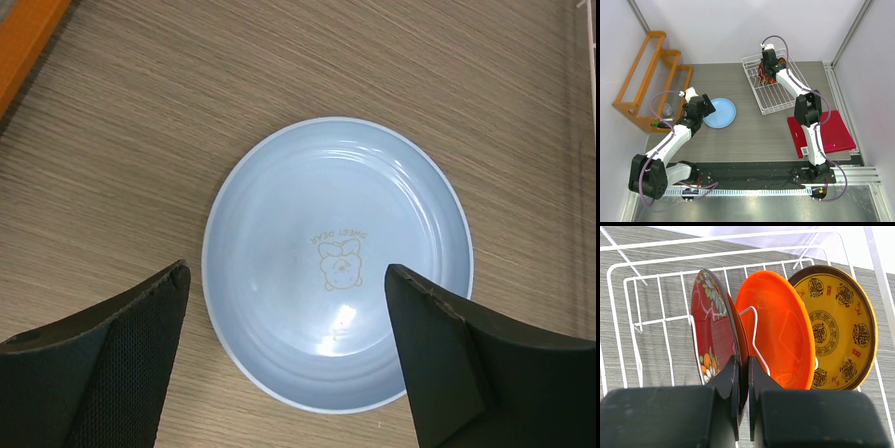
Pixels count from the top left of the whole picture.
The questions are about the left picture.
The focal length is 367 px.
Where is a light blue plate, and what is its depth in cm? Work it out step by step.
Position in the image: (344, 210)
Edge pixels: (251, 380), (411, 142)
Size in pixels = √((411 − 251)² + (380 − 142)²) = 287 px
Physical size ≈ 20.0 cm
Distance from the camera = focal length × physical size ÷ size in pixels = 367 × 20.0 ÷ 287 = 25.6 cm
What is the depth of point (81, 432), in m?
0.07
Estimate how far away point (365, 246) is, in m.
0.28
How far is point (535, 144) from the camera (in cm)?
33.9
